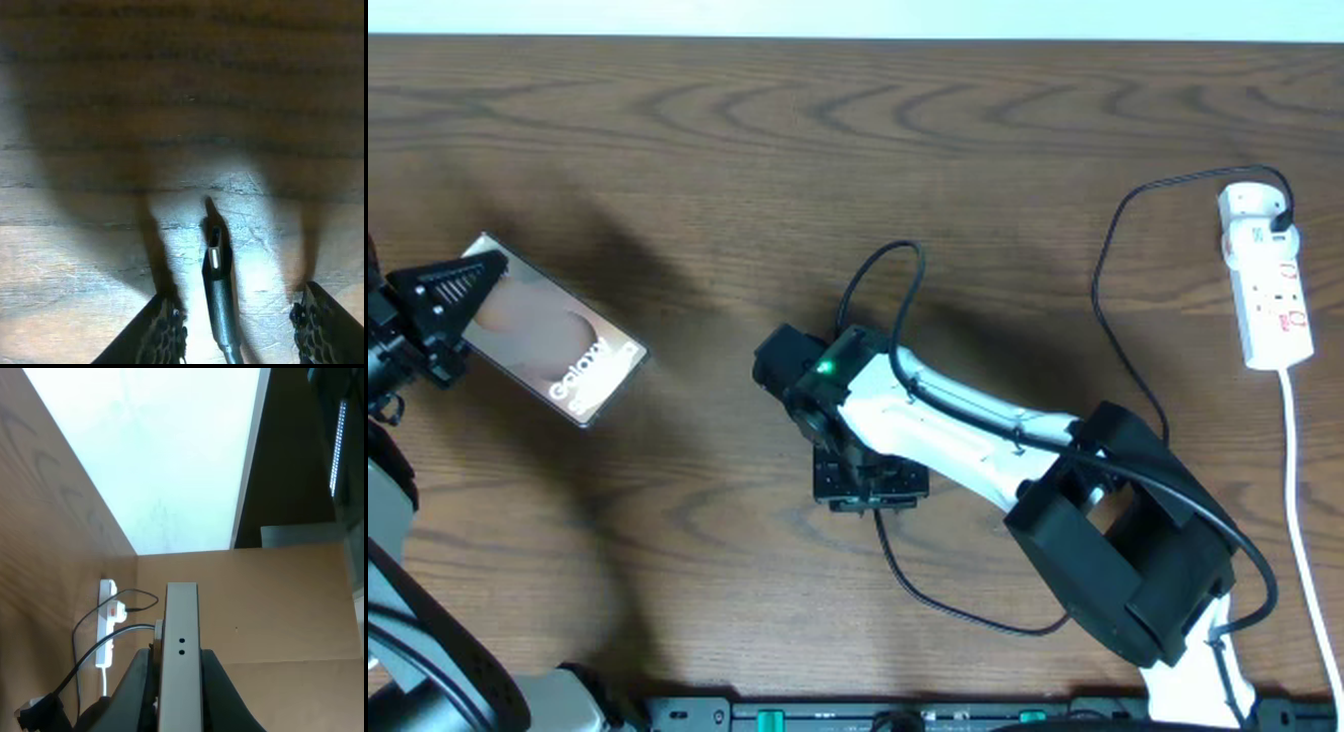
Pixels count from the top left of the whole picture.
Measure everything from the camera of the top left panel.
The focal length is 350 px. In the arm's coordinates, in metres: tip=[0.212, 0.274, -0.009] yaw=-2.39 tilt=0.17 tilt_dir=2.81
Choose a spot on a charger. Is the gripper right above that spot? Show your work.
Charger: at (217, 272)
Spot straight below the gripper: (225, 315)
Error right in the image ≈ -0.002 m
Error up in the image ≈ 0.017 m
Image right, in the arm's axes = (cos(yaw), sin(yaw)) = (cos(-2.39), sin(-2.39)) = (-0.731, -0.683)
Image up, in the arm's axes = (-sin(yaw), cos(yaw)) = (0.683, -0.731)
Move = error right × image right + error up × image up = -0.002 × (-0.731, -0.683) + 0.017 × (0.683, -0.731) = (0.013, -0.011) m
Goal = tip + move = (0.212, 0.274) + (0.013, -0.011) = (0.225, 0.263) m
Length of the move = √(0.013² + (-0.011)²) = 0.017 m
Lined up (within 0.02 m)? 0.017 < 0.02, so yes
